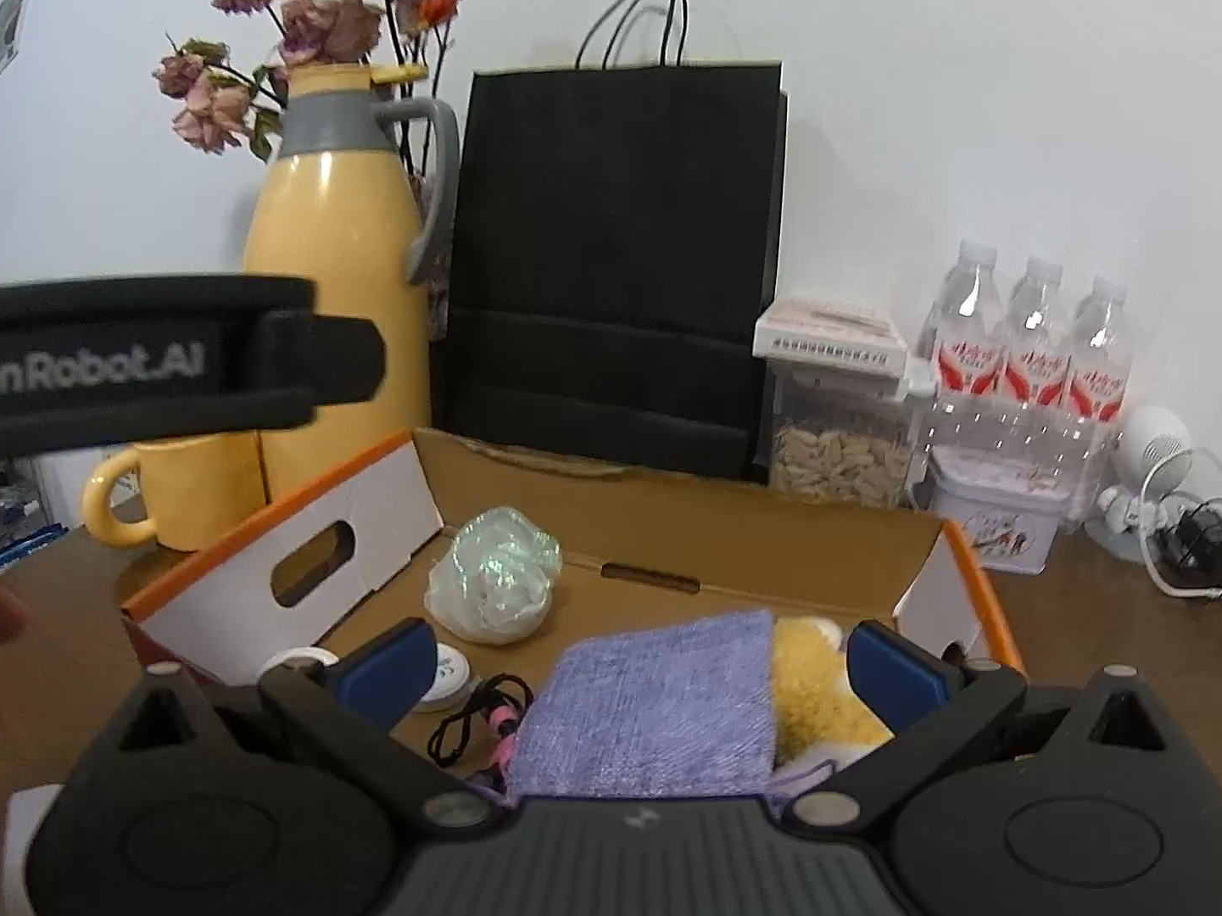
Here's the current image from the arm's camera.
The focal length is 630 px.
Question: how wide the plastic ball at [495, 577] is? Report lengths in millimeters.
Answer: Best guess: 55 mm.

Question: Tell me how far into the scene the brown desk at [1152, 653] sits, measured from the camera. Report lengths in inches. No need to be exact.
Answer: About 12 in.

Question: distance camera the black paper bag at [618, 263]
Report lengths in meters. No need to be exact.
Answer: I'd estimate 0.45 m.

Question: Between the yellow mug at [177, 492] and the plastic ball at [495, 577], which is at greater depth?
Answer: The yellow mug is further away.

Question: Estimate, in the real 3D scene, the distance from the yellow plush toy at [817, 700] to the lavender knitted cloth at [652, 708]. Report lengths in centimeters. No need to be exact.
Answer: Approximately 6 cm.

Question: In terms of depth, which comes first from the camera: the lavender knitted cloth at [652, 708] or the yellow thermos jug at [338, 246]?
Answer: The lavender knitted cloth is closer to the camera.

